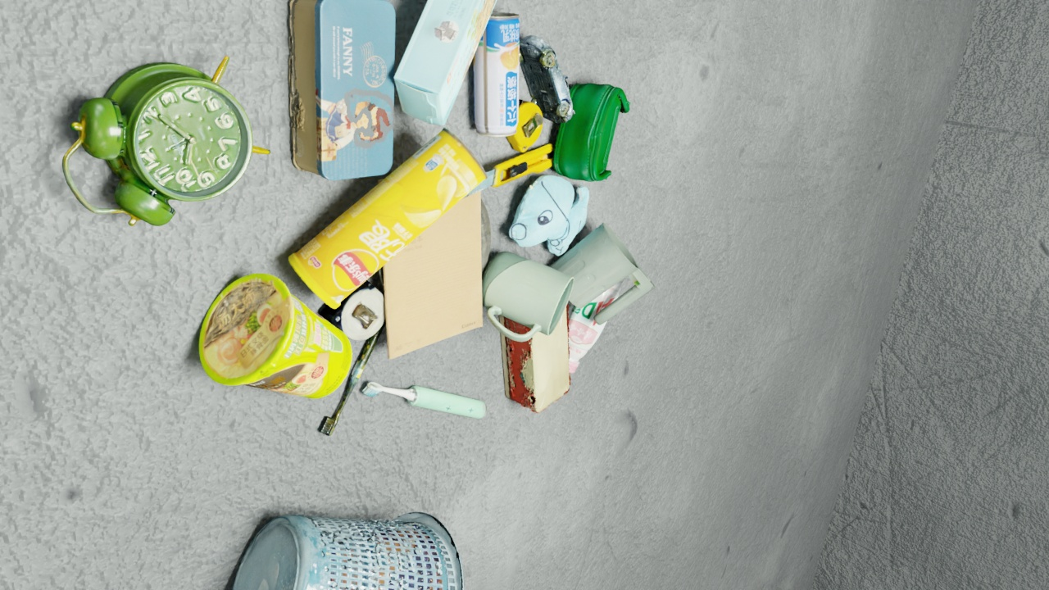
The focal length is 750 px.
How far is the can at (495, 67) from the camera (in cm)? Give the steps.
Edges: (495, 13), (495, 136)
Real size parallel to the image plane ≈ 14.3 cm
Apparent size = 136 - 13 = 123 px
Distance = focal length × real size / apparent size = 750 × 14.3 / 123 = 87.2 cm
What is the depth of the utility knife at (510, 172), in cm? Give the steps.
Edges: (469, 194), (552, 162)
Real size parallel to the image plane ≈ 11.2 cm
Apparent size = √((552 - 469)² + (194 - 162)²) = 89 px
Distance = focal length × real size / apparent size = 750 × 11.2 / 89 = 94.4 cm
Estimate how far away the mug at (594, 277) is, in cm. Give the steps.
Edges: (574, 245), (623, 309)
Real size parallel to the image plane ≈ 11.7 cm
Apparent size = √((623 - 574)² + (309 - 245)²) = 81 px
Distance = focal length × real size / apparent size = 750 × 11.7 / 81 = 108.3 cm
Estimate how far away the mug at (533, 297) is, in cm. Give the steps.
Edges: (482, 282), (565, 311)
Real size parallel to the image plane ≈ 11.4 cm
Apparent size = √((565 - 482)² + (311 - 282)²) = 88 px
Distance = focal length × real size / apparent size = 750 × 11.4 / 88 = 97.2 cm
